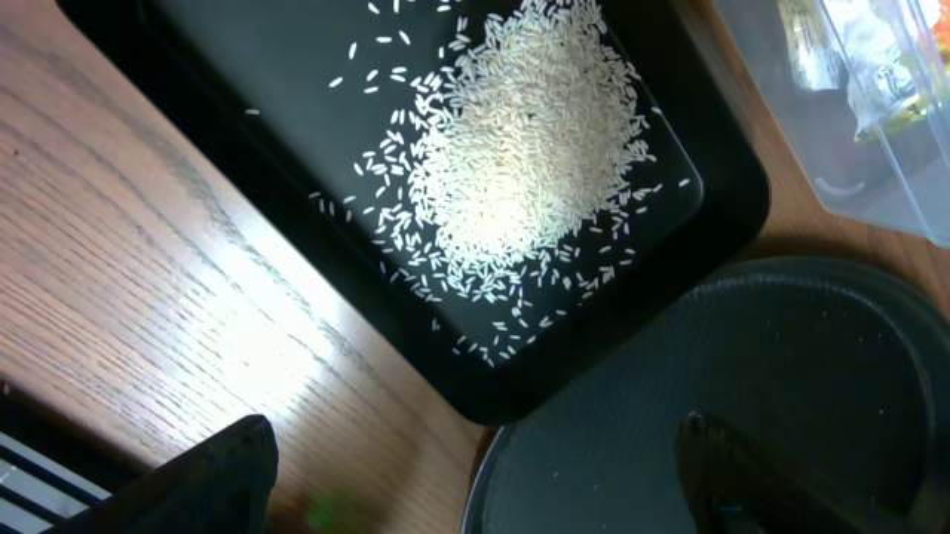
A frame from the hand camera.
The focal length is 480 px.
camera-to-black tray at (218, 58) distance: 0.215 m
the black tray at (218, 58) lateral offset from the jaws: 0.118 m to the left
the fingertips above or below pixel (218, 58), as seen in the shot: below
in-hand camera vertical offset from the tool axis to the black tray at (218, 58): 0.062 m up
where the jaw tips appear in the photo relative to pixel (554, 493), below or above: above
